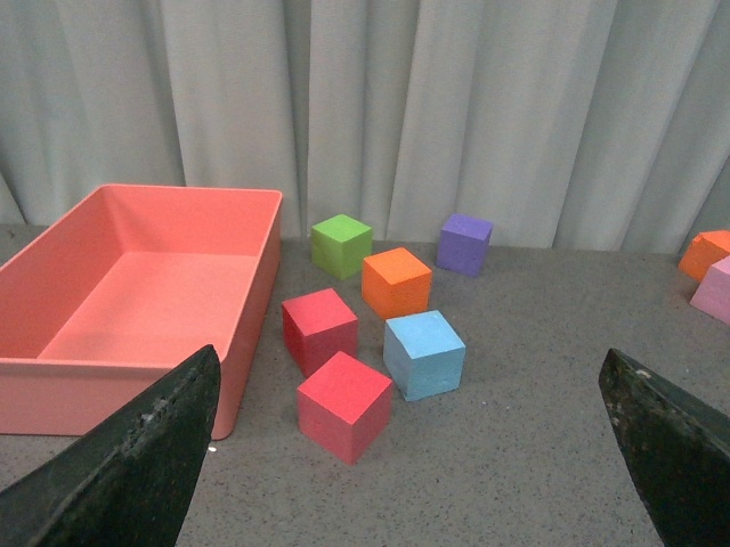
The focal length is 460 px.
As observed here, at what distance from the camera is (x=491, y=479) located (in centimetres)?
38.2

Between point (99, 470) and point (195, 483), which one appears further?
point (195, 483)

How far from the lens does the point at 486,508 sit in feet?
1.18

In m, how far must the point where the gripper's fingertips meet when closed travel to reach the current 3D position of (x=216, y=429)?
0.34

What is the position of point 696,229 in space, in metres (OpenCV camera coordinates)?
(0.533, -0.081, 0.723)

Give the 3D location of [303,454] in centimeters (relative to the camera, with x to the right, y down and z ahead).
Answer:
(-5.2, 15.1, 39.5)

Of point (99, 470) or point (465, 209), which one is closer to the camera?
point (99, 470)

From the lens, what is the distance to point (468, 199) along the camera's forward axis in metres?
0.70

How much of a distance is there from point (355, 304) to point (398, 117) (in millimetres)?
270

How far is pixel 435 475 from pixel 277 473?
5.20 inches

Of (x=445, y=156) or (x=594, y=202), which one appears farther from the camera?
(x=594, y=202)

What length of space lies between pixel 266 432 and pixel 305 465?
50 millimetres

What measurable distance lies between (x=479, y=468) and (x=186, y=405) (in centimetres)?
36.3

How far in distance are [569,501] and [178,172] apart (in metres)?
0.65

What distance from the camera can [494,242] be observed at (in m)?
0.73

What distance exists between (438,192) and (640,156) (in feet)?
0.94

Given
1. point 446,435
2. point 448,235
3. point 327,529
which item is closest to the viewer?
point 327,529

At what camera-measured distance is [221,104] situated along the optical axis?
2.012 ft

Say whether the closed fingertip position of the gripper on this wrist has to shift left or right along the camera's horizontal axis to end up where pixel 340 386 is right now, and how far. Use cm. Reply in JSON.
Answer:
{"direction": "left", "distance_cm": 3.0}

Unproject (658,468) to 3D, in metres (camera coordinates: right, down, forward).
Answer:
(0.053, 0.034, 0.082)

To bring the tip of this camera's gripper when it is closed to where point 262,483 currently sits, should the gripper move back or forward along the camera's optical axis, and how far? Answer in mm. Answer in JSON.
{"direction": "forward", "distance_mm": 268}

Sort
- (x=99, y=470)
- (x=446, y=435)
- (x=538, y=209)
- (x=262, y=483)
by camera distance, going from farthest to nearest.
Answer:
(x=538, y=209)
(x=446, y=435)
(x=262, y=483)
(x=99, y=470)

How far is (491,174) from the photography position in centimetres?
67.0

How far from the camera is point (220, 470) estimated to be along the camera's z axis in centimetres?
37.8

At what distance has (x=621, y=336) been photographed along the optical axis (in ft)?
1.81

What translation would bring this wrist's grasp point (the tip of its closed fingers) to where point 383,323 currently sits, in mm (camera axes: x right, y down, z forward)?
(13, 34, 451)

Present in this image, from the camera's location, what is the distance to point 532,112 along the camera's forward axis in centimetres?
61.3
